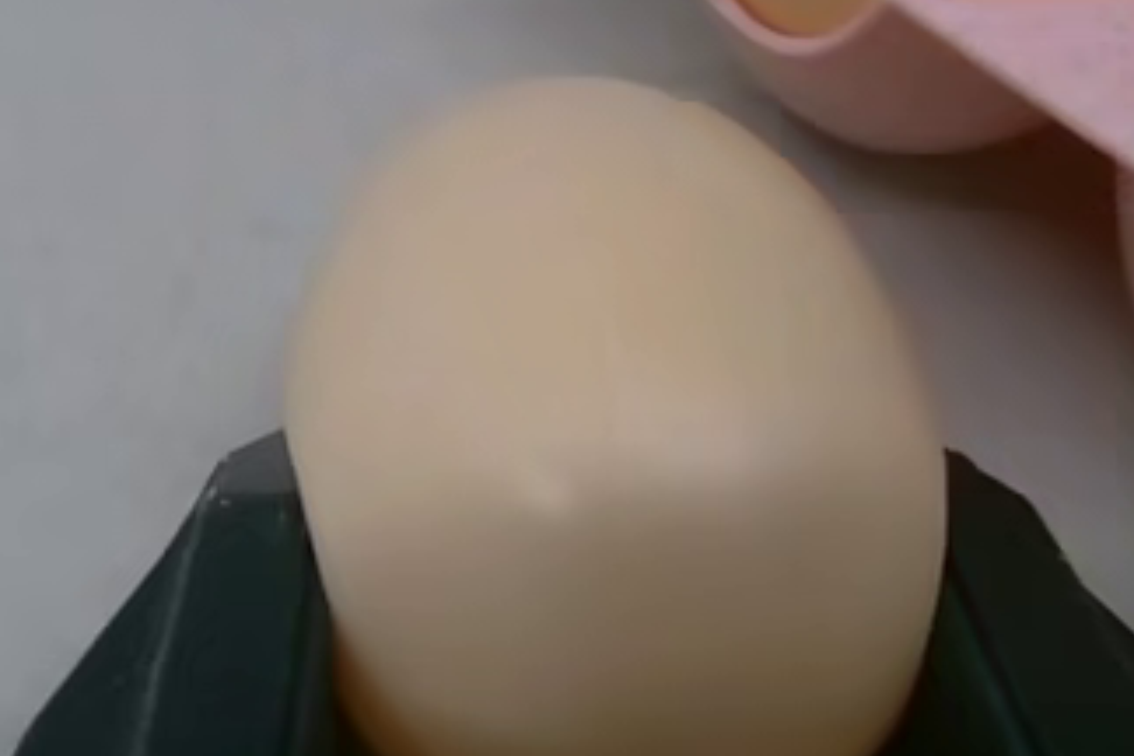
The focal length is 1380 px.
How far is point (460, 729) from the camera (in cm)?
6.9
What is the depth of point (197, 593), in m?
0.075
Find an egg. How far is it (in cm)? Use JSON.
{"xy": [617, 474], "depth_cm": 6.5}
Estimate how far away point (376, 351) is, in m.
0.073
